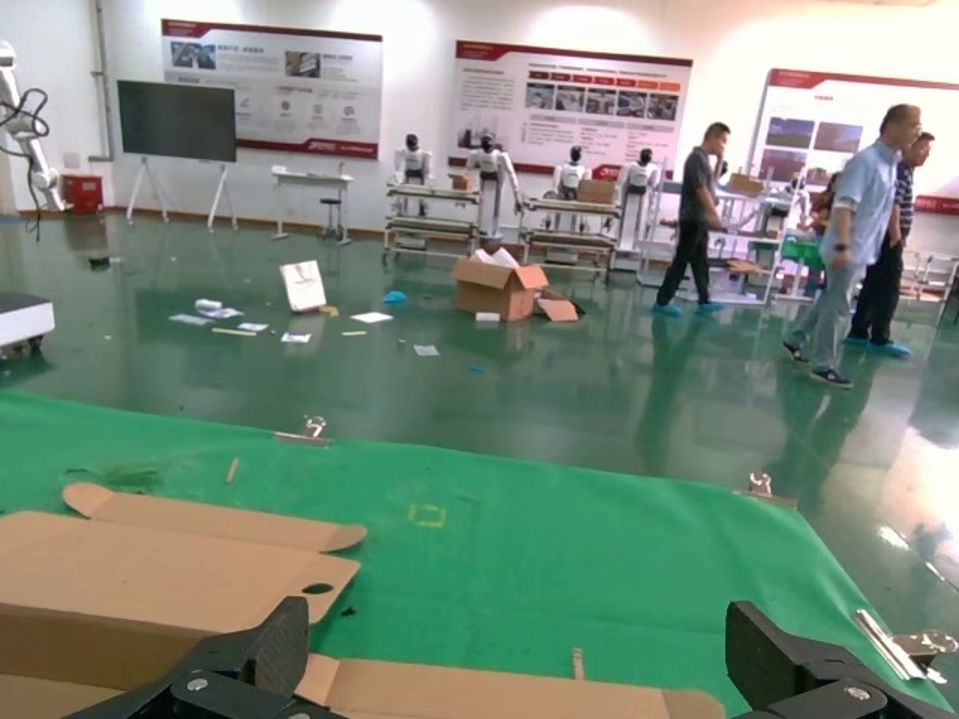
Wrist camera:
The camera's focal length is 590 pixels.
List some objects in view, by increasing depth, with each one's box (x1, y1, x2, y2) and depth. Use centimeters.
- brown cardboard box: [0, 485, 364, 689]; 41.4 cm
- brown cardboard box: [453, 258, 548, 321]; 401.7 cm
- brown cardboard box: [728, 172, 764, 196]; 457.5 cm
- wall poster board: [749, 69, 959, 214]; 461.8 cm
- white humanoid robot: [616, 148, 659, 249]; 509.6 cm
- wall poster board: [448, 40, 692, 178]; 515.8 cm
- brown cardboard box: [578, 180, 614, 205]; 527.6 cm
- white humanoid robot: [553, 145, 592, 232]; 527.9 cm
- white humanoid robot: [466, 133, 521, 243]; 532.3 cm
- wall poster board: [162, 19, 382, 159]; 535.9 cm
- brown cardboard box: [448, 172, 474, 192]; 542.3 cm
- black tv screen: [118, 81, 237, 162]; 542.4 cm
- white humanoid robot: [391, 133, 435, 217]; 547.0 cm
- red box: [63, 175, 103, 214]; 551.4 cm
- black stool: [319, 198, 343, 240]; 581.6 cm

